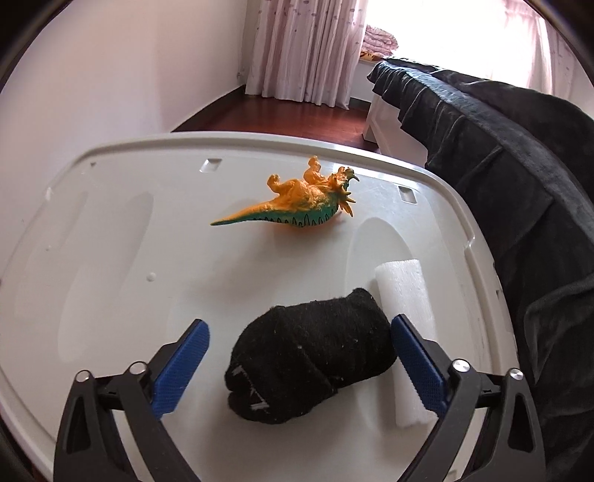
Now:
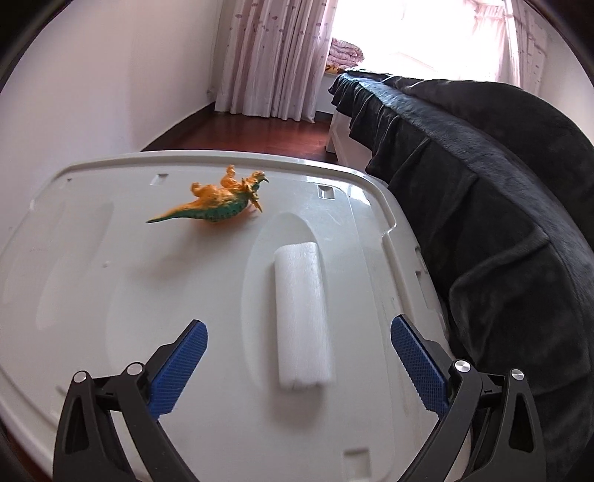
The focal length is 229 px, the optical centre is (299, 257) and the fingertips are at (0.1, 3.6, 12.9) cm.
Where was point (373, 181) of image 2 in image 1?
[445, 185]
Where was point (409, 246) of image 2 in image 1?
[488, 263]
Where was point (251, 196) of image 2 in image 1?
[343, 197]
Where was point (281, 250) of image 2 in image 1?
[384, 268]
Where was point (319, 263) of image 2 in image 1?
[424, 283]
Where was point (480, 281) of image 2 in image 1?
[551, 307]
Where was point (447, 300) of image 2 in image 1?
[522, 323]
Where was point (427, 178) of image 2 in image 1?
[499, 189]
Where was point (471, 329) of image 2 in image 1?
[538, 352]
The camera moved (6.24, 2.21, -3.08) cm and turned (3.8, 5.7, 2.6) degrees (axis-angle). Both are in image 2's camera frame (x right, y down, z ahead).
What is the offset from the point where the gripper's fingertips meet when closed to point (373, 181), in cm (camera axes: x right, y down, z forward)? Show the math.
Same point in image 1: (445, 185)
Lens distortion: too large to triangulate
Depth ≈ 31.5 cm
Right of the camera ≈ 11.0 cm
Down from the camera ≈ -11.3 cm
From the fingertips = (right, down, depth) − fingertips = (11.0, -11.3, 31.5) − (0.1, 3.6, 12.9) = (10.9, -14.9, 18.6) cm
Would the fingertips close on that exact spot? no
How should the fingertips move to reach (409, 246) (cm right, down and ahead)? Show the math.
Same point in image 1: (488, 263)
Lens distortion: too large to triangulate
Depth ≈ 23.4 cm
Right of the camera ≈ 12.3 cm
Down from the camera ≈ -1.2 cm
From the fingertips = (right, down, depth) − fingertips = (12.3, -1.2, 23.4) − (0.1, 3.6, 12.9) = (12.2, -4.8, 10.5) cm
Would the fingertips close on that exact spot? no
